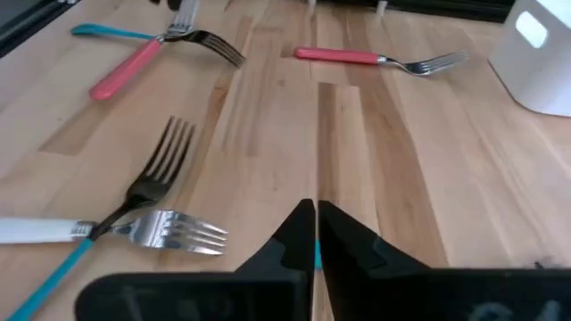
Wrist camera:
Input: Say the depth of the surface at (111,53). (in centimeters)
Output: 31.0 cm
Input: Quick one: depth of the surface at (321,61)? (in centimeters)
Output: 33.6 cm
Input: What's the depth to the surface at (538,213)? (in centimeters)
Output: 22.3 cm
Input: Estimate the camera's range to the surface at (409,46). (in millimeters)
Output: 381 mm
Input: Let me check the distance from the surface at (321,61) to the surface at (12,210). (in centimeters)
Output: 30.2 cm
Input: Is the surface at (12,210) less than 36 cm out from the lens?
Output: Yep
